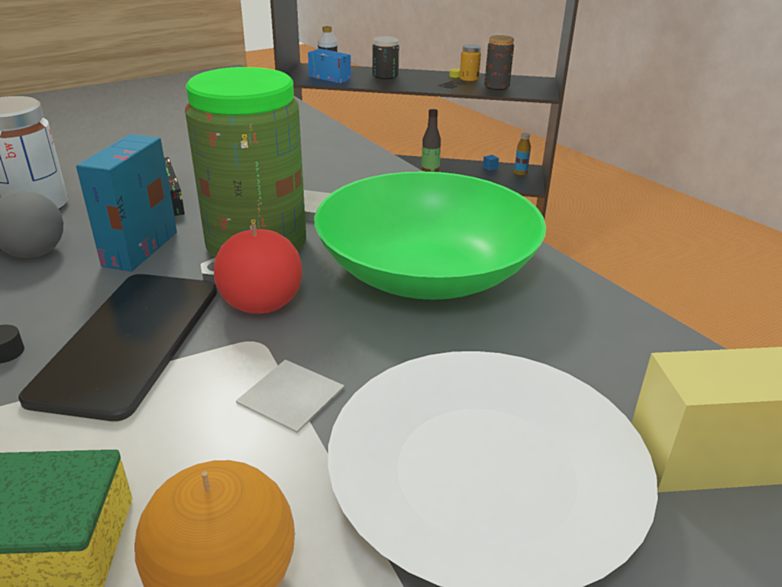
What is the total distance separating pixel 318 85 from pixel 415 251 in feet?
5.316

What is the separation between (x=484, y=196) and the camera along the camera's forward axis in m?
0.615

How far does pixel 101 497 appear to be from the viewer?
0.324m

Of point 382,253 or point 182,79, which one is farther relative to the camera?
point 182,79

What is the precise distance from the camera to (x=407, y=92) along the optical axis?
205.3cm

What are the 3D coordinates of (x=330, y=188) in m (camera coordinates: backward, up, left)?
(-0.715, 0.110, 0.064)

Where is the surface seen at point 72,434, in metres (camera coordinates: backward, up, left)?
(-0.409, -0.085, 0.192)

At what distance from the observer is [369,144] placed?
2.699 feet

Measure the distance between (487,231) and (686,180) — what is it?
2637mm

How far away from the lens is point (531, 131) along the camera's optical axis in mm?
3549

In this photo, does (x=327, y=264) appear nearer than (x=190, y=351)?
No

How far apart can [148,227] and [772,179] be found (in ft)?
8.771

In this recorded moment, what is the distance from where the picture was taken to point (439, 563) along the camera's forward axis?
322mm

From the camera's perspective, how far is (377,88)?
2.073 meters

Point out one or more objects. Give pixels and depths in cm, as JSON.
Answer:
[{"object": "ball", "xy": [29, 224], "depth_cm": 55.1}, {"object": "box", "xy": [127, 201], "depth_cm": 54.6}]

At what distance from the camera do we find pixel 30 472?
0.335 meters

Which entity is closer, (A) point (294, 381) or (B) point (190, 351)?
(A) point (294, 381)

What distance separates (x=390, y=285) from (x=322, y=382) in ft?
0.297
